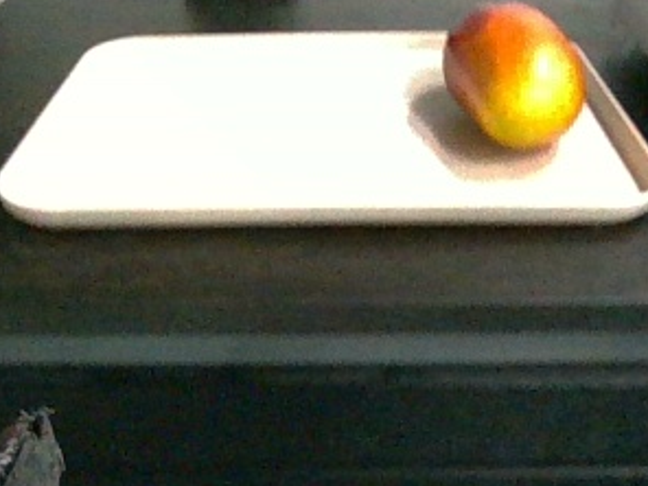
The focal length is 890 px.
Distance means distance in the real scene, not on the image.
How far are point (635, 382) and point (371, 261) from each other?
11.7 cm

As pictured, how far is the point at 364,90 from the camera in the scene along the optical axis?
1.680 ft

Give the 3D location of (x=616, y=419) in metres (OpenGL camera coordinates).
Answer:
(0.120, -0.072, -0.360)

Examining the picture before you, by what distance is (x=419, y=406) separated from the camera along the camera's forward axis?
359 mm

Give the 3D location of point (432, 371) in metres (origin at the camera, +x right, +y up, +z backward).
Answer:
(0.044, -0.052, -0.357)

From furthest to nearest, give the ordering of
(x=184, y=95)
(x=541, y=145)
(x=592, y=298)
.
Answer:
1. (x=184, y=95)
2. (x=541, y=145)
3. (x=592, y=298)

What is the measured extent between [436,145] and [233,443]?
184 millimetres

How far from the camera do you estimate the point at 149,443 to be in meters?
0.370

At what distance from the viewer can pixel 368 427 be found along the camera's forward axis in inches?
14.34

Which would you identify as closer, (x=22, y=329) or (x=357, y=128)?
(x=22, y=329)

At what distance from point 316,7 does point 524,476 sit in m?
0.411

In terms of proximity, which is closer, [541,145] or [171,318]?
[171,318]

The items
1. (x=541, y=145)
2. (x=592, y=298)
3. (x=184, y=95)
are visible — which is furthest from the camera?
(x=184, y=95)

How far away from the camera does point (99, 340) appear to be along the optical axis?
355mm

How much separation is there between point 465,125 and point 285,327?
181mm

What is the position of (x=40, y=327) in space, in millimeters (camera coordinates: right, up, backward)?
(-113, -33, -351)

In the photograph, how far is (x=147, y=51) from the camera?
569mm

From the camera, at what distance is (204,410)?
36.3cm

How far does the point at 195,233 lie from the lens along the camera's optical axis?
0.390m

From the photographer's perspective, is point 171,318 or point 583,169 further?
point 583,169

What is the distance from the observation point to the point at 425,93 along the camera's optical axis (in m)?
0.505

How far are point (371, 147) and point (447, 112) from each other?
0.059 m

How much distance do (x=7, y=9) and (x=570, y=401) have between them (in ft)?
1.747
